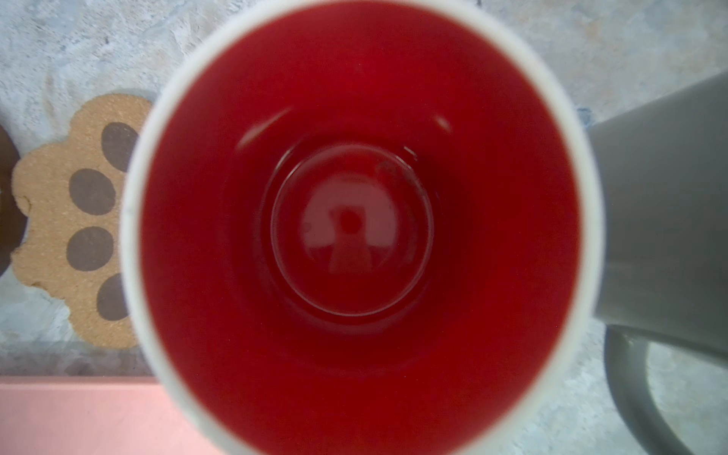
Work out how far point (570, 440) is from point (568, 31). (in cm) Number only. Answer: 20.7
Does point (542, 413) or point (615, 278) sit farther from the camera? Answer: point (542, 413)
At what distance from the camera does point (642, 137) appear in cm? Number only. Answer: 7.1
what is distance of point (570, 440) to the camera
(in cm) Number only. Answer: 13.9
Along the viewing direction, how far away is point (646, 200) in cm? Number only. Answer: 6.6
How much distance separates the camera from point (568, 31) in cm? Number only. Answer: 13.8
